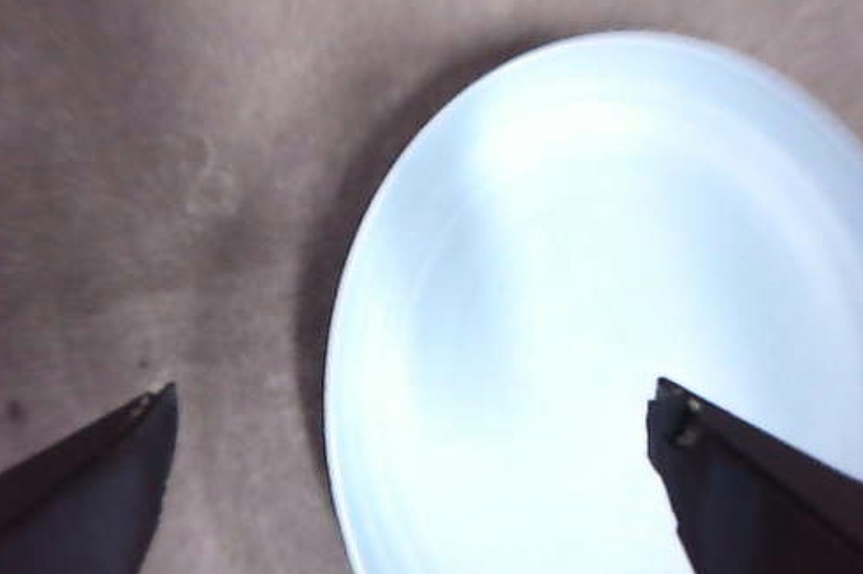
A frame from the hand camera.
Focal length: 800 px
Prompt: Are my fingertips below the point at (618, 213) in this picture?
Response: yes

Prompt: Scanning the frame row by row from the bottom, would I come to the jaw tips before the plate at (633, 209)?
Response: yes

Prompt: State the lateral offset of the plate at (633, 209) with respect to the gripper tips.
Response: right by 67 mm

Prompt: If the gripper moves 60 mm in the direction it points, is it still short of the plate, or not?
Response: yes

